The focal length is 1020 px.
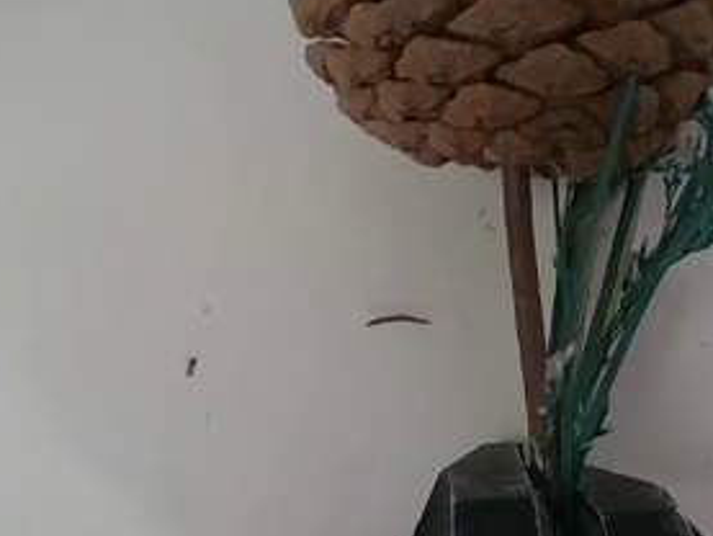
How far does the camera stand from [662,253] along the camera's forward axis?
0.320 feet

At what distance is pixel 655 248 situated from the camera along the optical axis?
0.10 m

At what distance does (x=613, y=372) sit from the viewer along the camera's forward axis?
3.78 inches

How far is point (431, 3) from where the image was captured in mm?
89

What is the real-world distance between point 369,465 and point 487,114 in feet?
0.14

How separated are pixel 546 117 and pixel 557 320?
0.064 feet

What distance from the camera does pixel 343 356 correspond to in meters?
0.12

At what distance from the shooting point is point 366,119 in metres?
0.10

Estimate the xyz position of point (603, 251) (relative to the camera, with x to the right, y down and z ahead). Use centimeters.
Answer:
(2.4, -0.2, 9.9)

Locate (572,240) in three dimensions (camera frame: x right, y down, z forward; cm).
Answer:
(2.1, -0.3, 9.9)

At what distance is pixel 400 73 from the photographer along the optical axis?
3.62 inches

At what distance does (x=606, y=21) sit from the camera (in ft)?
0.29

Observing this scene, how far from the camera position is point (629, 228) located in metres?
0.10

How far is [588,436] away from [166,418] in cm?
4.9

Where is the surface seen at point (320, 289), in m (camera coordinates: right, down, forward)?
(-0.004, 0.003, 0.116)
